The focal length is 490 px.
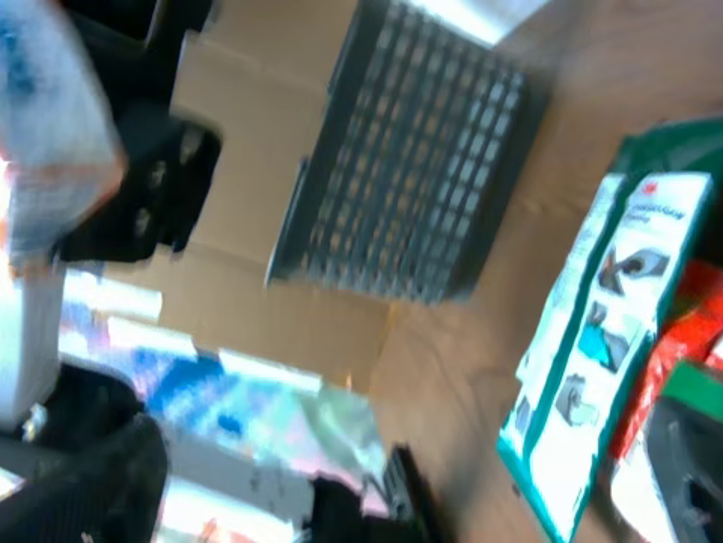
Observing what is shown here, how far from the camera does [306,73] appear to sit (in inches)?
38.39

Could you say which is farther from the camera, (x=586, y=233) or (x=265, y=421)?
(x=265, y=421)

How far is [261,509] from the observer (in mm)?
484

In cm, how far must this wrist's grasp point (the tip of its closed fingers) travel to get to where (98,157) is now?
9.0

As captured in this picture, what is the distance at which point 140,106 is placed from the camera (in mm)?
189

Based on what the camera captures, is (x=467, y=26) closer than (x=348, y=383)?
Yes

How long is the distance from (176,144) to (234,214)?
853 mm

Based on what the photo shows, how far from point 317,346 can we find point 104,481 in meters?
1.033

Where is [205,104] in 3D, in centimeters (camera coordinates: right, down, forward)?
(-30.1, -32.4, 96.8)

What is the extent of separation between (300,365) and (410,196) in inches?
23.70

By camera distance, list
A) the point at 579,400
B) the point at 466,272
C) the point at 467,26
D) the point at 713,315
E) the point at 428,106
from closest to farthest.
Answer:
the point at 713,315
the point at 579,400
the point at 428,106
the point at 466,272
the point at 467,26

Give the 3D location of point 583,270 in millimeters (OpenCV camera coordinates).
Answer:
(170, -1, 361)

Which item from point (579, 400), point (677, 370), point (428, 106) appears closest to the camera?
point (677, 370)

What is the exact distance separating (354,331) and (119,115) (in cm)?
94.8

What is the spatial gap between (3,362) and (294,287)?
2.348 ft

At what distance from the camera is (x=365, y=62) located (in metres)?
0.582

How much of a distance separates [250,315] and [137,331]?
236 mm

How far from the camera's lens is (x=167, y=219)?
0.693ft

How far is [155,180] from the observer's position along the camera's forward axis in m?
0.186

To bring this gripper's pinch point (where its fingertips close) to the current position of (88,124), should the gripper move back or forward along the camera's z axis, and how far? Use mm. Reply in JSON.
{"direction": "forward", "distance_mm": 19}

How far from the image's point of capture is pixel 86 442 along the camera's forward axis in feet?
1.427

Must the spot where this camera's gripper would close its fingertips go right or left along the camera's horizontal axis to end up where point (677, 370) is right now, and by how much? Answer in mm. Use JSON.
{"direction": "right", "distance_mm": 150}

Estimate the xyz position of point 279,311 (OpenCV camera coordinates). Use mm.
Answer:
(-176, 87, 1077)

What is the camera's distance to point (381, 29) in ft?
1.895

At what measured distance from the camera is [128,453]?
87mm

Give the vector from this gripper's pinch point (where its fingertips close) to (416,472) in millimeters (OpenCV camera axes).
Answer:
(72, 247, 585)

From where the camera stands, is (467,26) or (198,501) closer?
(198,501)
